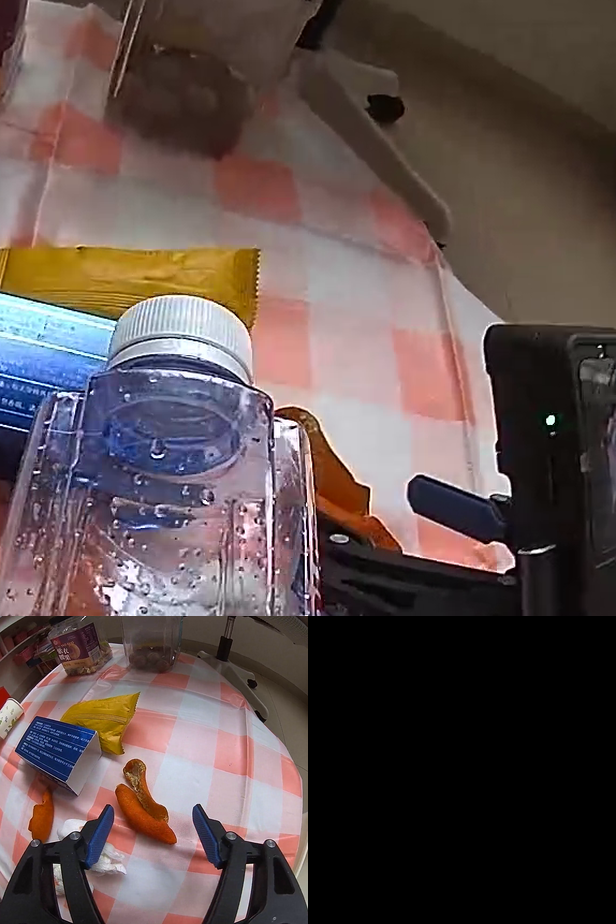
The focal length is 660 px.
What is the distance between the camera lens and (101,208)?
1.150ft

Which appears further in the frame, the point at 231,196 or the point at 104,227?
the point at 231,196

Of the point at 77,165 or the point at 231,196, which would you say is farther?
the point at 231,196

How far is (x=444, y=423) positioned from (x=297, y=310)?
4.17 inches

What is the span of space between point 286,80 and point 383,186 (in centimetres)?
35.5

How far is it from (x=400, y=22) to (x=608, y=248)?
0.622 m

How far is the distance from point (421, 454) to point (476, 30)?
126.2cm

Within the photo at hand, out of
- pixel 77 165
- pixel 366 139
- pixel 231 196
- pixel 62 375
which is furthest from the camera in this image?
pixel 366 139

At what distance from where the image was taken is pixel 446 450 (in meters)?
0.367

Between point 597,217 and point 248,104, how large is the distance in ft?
3.874

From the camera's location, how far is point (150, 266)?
31.0 centimetres

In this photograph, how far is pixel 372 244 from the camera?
0.436 meters

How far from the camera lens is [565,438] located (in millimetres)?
158

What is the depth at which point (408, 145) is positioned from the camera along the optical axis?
43.90 inches

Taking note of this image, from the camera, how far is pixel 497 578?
18.5 cm

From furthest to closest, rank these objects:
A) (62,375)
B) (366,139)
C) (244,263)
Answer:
(366,139), (244,263), (62,375)

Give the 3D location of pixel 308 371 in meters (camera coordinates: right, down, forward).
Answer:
(0.000, 0.033, 0.352)

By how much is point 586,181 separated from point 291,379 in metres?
1.355

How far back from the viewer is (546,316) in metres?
1.027

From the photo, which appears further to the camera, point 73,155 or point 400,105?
point 400,105

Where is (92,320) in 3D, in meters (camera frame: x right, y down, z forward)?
(-0.086, 0.004, 0.256)

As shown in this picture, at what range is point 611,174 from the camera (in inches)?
62.36

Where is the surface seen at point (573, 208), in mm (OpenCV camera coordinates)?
(570, -232, 1327)
